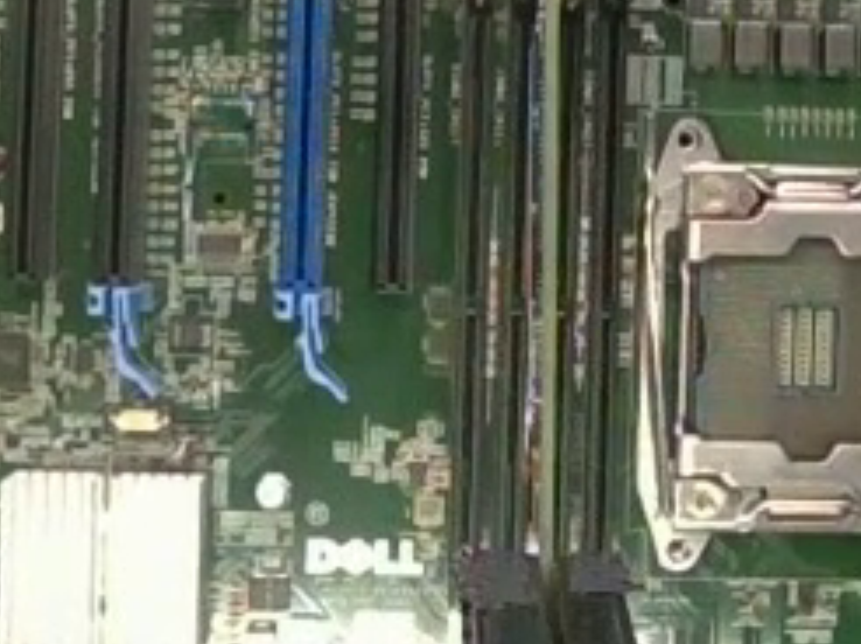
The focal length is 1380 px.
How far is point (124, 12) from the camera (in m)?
0.310
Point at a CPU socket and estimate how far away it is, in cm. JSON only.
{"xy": [806, 306], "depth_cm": 31.6}
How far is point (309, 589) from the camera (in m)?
0.312
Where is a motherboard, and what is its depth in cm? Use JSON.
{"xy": [393, 148], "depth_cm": 31.3}
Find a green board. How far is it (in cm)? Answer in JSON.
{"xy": [316, 586], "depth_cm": 31.2}
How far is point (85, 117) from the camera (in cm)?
31.2
